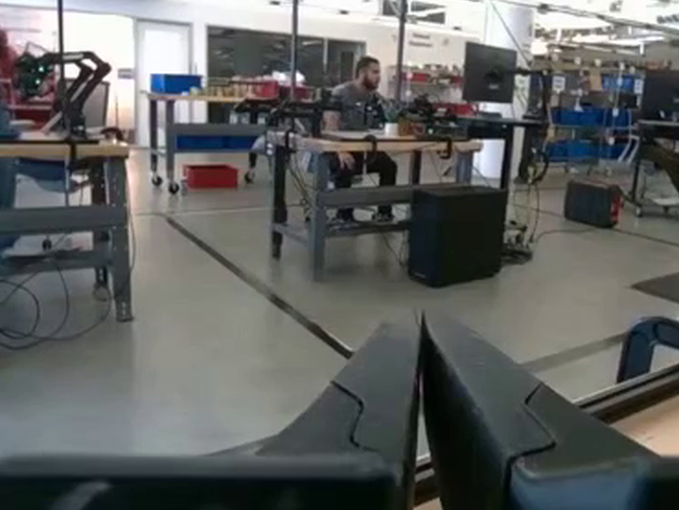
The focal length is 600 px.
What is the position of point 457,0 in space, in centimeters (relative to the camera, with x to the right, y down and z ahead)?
(102.1, -219.6, 501.8)

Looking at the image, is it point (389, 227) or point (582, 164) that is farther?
point (582, 164)

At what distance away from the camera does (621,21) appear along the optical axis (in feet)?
15.990

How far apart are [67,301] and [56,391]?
3.168 feet

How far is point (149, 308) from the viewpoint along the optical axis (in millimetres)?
3137

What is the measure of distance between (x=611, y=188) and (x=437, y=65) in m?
1.814

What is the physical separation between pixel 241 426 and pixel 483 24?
13.923 feet

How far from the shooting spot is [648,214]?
5.278 m

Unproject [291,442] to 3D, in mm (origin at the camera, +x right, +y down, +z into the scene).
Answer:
(-5, 19, 62)

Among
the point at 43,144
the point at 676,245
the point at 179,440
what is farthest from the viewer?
the point at 676,245

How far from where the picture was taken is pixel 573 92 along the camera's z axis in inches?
199.56

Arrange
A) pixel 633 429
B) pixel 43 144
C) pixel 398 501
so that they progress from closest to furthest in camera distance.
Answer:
pixel 398 501 < pixel 633 429 < pixel 43 144

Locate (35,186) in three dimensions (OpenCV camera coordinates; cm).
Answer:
(-163.7, -37.1, 328.4)

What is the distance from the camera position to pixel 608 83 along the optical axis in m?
5.053

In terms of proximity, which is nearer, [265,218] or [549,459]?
[549,459]

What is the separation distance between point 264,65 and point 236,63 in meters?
0.232

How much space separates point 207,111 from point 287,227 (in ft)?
4.860

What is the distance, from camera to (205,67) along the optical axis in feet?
16.552

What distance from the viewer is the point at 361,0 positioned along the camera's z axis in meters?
5.030

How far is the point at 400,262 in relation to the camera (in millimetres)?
4016

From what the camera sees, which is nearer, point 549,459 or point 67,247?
point 549,459

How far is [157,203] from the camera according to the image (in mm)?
5109

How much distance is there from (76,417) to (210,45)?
12.164 ft
